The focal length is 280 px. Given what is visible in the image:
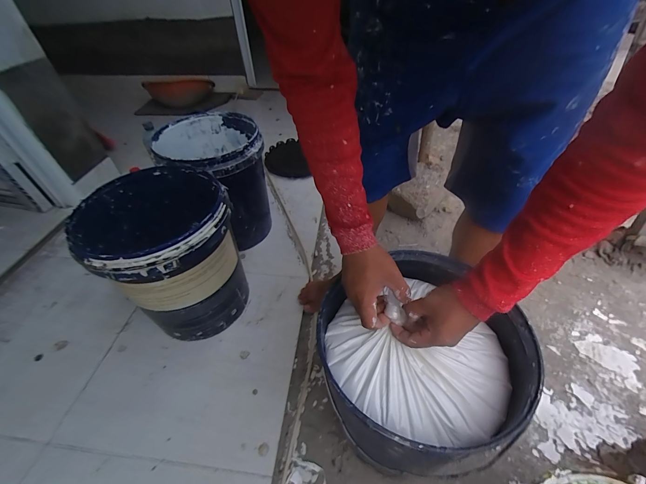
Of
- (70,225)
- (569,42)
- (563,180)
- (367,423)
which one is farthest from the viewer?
(70,225)

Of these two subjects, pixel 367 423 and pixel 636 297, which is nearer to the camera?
pixel 367 423

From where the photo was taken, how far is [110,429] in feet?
2.020

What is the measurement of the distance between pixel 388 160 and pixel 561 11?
0.303 m

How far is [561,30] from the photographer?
0.358 m

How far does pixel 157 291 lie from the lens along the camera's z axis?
1.896ft

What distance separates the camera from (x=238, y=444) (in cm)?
59.6

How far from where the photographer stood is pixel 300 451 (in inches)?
23.71

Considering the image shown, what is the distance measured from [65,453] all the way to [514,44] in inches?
42.44

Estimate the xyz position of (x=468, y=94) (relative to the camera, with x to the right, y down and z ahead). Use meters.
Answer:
(0.228, -0.231, 0.444)

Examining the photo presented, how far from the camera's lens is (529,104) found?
41.2 centimetres

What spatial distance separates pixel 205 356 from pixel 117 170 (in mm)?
1128

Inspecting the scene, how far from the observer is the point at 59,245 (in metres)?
1.020

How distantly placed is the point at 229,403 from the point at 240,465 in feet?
0.395

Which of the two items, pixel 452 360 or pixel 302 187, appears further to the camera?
pixel 302 187

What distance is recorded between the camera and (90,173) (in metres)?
1.172

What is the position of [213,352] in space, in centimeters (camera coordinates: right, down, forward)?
(-28.2, 28.4, 72.9)

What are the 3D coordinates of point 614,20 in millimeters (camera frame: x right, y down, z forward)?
(355, -270, 345)

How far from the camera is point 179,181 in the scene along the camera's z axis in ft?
2.390

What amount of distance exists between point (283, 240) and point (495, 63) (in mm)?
782

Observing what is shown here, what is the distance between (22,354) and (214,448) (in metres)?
0.576

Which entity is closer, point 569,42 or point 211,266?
point 569,42

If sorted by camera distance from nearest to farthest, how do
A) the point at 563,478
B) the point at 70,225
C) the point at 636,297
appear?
1. the point at 563,478
2. the point at 70,225
3. the point at 636,297
